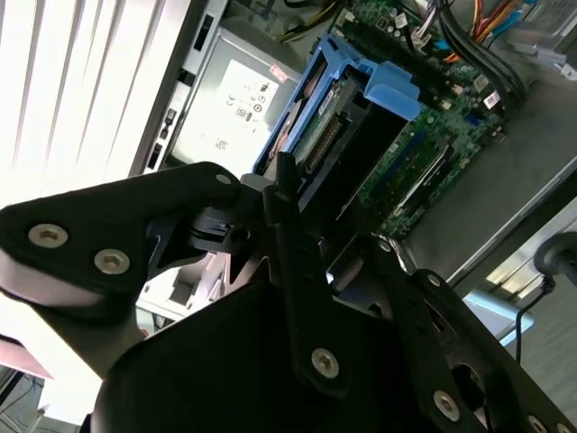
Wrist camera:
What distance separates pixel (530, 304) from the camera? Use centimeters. around 52.7 centimeters
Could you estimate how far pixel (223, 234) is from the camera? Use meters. around 0.110 meters
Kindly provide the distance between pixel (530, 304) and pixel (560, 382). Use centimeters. around 217.9 centimeters
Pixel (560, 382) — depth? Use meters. around 2.090 meters
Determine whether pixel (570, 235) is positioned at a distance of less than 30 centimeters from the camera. nope
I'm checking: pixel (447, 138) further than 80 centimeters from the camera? nope
